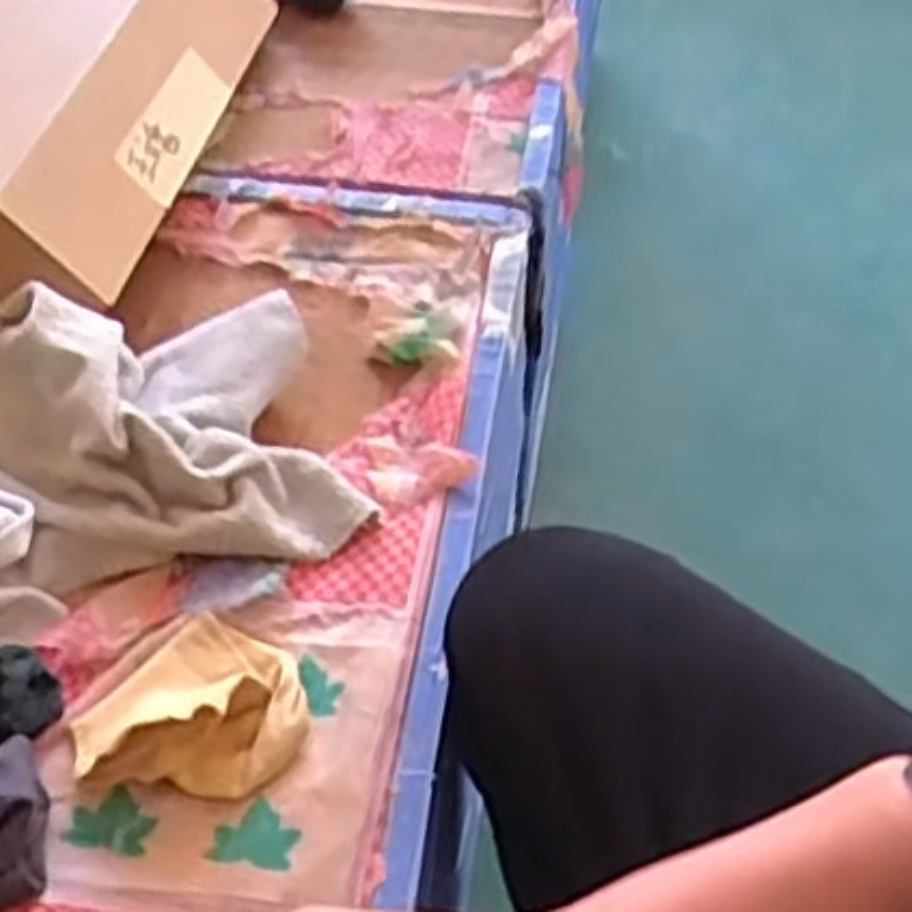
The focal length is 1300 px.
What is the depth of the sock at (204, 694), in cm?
61.4
